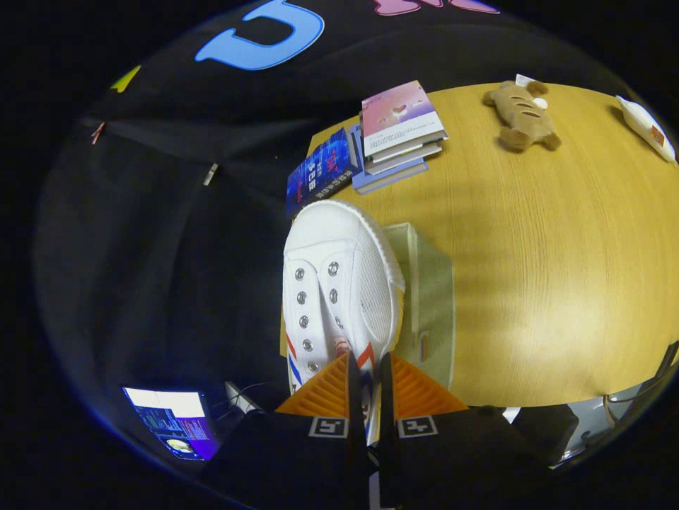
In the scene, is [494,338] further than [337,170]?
No

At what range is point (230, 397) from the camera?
756 millimetres

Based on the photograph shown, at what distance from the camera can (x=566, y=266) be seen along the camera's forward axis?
217 millimetres

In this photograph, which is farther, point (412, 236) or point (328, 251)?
point (412, 236)

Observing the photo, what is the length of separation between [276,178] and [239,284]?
0.567 m

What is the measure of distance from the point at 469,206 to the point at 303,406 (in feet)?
1.322

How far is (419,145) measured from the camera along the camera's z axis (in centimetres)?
36.4

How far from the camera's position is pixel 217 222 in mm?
903

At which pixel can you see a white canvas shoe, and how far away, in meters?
(338,283), 0.135 meters

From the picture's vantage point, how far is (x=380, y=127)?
40.6 centimetres

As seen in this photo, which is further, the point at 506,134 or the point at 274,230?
the point at 274,230

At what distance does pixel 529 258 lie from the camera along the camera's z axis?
26.5 cm

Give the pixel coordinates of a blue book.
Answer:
(322, 170)

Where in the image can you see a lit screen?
[172,421]

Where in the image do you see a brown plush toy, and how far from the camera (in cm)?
(522, 113), 23.6 cm

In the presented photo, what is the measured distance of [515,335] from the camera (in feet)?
0.826

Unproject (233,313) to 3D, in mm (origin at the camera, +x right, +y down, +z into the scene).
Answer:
(-464, 278, 901)

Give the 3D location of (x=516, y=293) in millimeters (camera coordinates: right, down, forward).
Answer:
(262, 65, 269)

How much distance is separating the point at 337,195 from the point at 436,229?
28.2 cm

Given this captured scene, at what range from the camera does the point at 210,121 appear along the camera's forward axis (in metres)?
0.695

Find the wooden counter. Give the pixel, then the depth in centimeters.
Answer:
[550, 269], 23.7 centimeters

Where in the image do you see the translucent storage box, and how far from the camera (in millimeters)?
(430, 297), 237 millimeters

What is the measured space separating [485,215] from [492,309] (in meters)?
0.179
